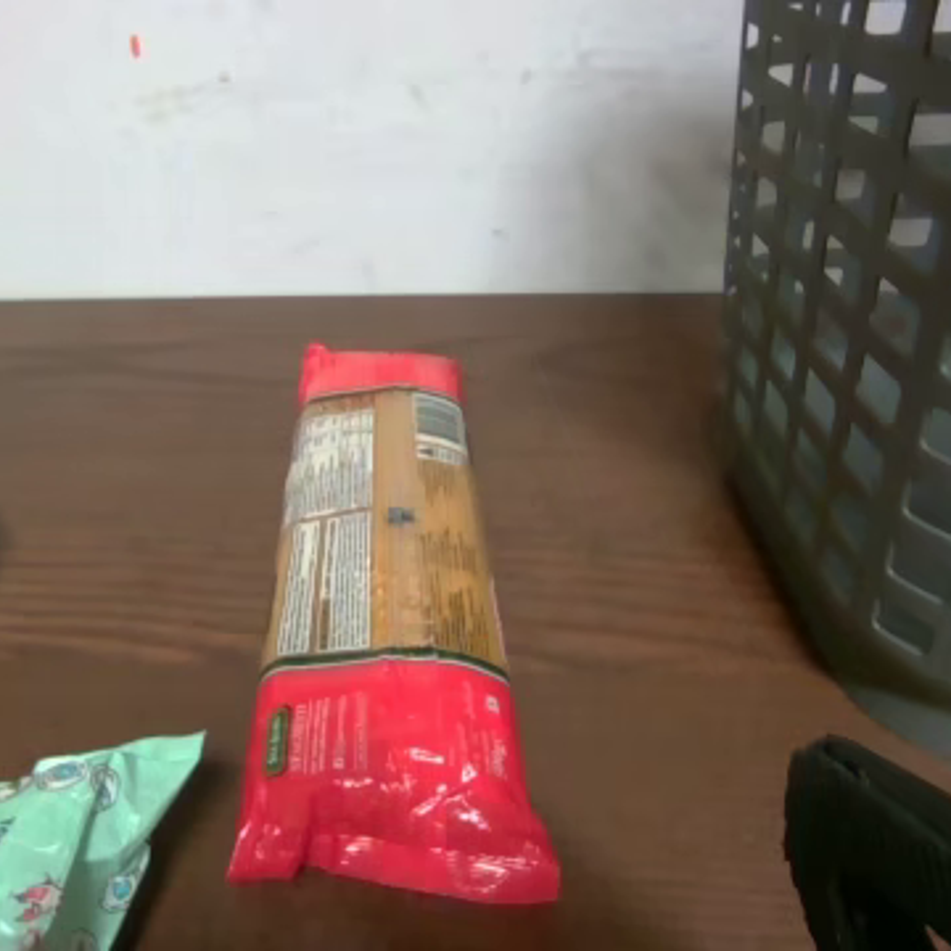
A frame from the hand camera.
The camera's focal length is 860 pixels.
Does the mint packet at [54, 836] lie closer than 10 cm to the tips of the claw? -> No.
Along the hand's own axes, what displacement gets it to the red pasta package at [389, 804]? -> 0.7 cm right, 11.9 cm down and 10.7 cm forward.
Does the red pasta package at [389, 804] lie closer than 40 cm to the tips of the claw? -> Yes.
